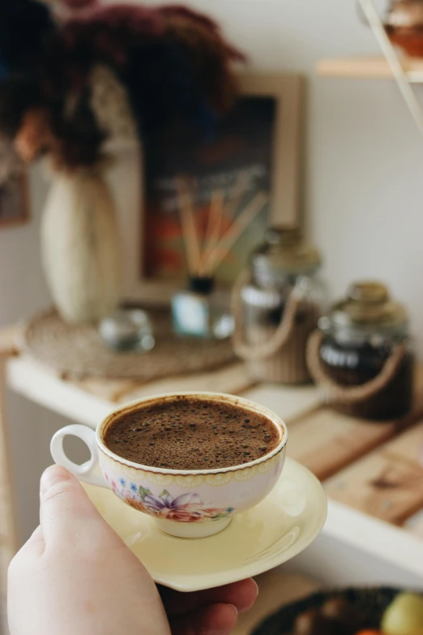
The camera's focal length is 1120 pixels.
Edge to edge, the teacup and saucer set spans 13.1cm.
Judging from the image, the white teacup is about 10.2cm long.
The vector from the white teacup at x=178, y=486 to the yellow saucer at x=232, y=543 has a length of 4.7cm.
The depth at the teacup and saucer set is 51.7cm.
